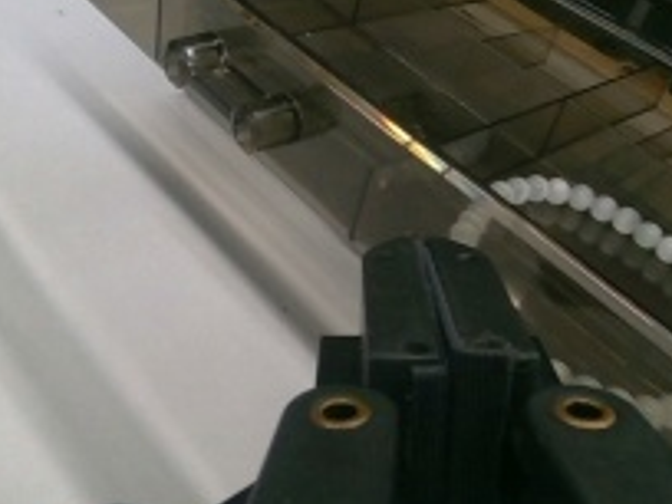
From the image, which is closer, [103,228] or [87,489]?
[87,489]

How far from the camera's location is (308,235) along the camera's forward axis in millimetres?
249

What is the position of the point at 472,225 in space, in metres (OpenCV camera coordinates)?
(0.021, -0.004, 0.107)

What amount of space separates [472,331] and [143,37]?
0.128 metres

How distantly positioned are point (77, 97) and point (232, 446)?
0.533 ft

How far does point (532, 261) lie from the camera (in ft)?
0.325

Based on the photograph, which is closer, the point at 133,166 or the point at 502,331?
the point at 502,331

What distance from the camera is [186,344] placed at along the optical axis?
0.202 metres

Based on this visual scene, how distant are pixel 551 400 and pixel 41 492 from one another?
0.131 meters

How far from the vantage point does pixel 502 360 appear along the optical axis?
7.5cm

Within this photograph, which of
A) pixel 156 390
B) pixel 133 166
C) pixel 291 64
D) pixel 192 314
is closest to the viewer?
pixel 291 64

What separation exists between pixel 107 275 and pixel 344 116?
0.119m

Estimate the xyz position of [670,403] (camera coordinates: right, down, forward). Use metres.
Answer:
(0.042, 0.019, 0.089)

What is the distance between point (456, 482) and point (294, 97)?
0.078m

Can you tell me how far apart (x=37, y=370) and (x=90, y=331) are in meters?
0.018

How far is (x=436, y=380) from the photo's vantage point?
75mm

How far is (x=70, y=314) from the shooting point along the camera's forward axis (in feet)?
0.656

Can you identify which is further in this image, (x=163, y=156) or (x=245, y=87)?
(x=163, y=156)

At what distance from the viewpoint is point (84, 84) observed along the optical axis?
28.5 centimetres

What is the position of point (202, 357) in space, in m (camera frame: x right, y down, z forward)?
(-0.037, 0.029, 0.200)

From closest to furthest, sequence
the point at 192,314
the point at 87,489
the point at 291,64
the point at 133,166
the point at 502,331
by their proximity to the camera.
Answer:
1. the point at 502,331
2. the point at 291,64
3. the point at 87,489
4. the point at 192,314
5. the point at 133,166

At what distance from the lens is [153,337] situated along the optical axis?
0.201m

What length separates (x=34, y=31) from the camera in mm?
305
